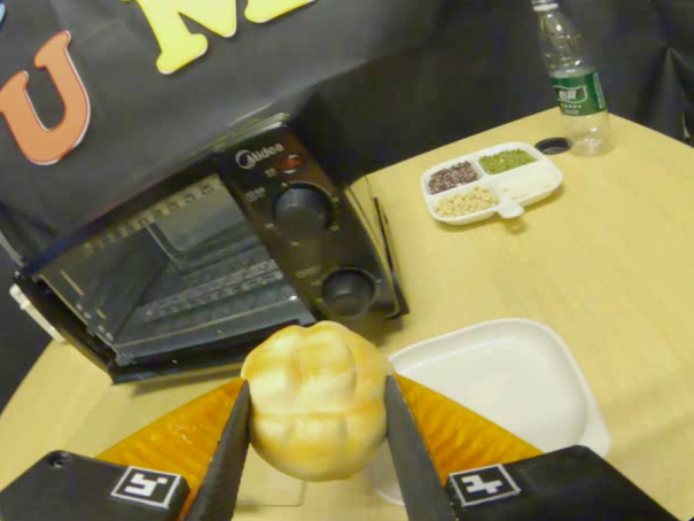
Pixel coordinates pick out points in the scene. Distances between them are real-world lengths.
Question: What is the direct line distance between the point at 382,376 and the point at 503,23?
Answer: 27.7 inches

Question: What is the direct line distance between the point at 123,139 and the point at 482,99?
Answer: 29.2 inches

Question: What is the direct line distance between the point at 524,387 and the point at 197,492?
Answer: 8.6 inches

